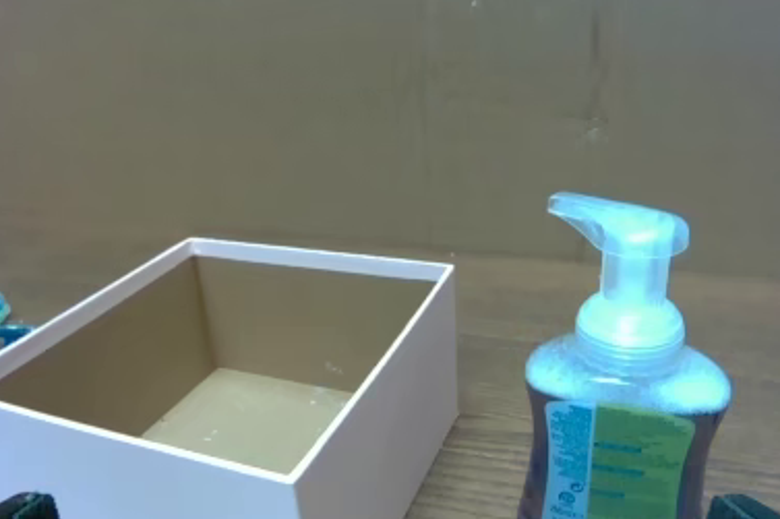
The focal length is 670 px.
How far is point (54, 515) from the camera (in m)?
0.096
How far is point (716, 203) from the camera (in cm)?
55.3
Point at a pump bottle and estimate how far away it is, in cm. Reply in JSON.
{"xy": [627, 391], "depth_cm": 26.8}
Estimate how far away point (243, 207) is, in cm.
74.7
